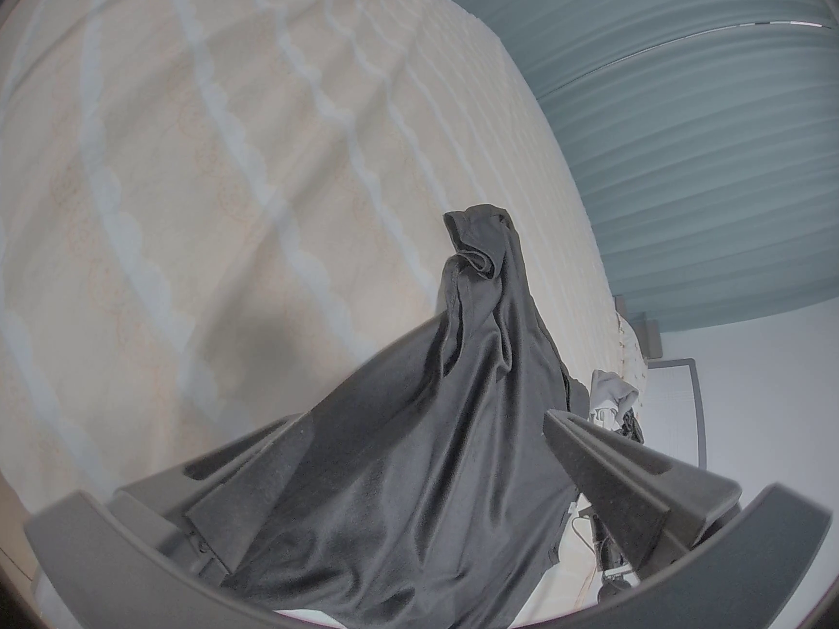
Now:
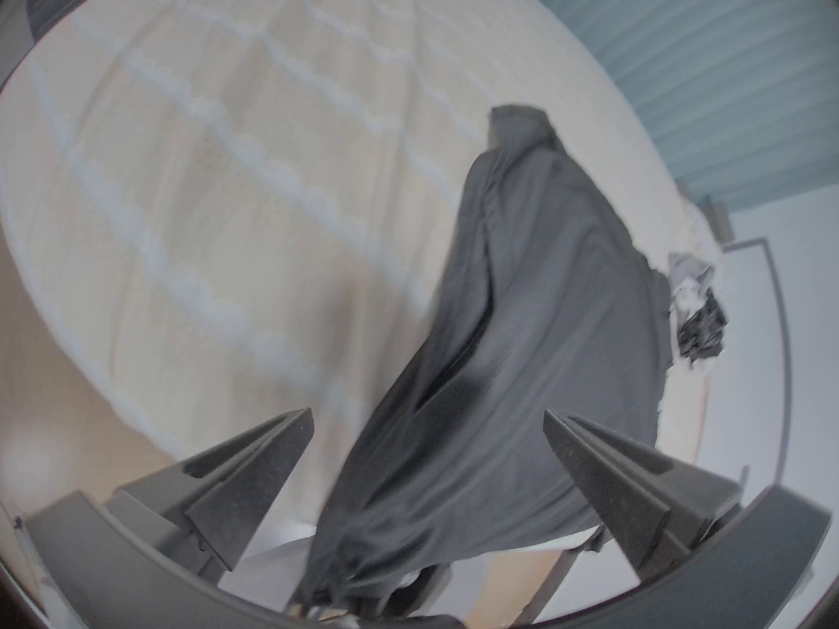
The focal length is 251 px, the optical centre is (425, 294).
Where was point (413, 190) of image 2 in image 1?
[272, 295]
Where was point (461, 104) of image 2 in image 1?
[392, 190]
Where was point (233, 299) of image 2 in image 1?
[47, 371]
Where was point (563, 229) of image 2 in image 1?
[473, 360]
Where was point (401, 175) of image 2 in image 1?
[264, 272]
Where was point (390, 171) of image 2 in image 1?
[251, 263]
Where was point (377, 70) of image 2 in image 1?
[304, 123]
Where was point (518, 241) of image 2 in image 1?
[404, 376]
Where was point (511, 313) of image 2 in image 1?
[369, 464]
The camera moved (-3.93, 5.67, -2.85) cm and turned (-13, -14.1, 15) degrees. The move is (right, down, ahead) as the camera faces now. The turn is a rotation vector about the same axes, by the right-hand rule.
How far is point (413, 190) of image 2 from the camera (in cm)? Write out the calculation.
Match in image 1: (272, 295)
Lens distortion: too large to triangulate
Depth by eye ~ 15.6 cm
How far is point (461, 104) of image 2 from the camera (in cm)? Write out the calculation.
Match in image 1: (392, 190)
Lens distortion: too large to triangulate
Depth by eye ~ 19.1 cm
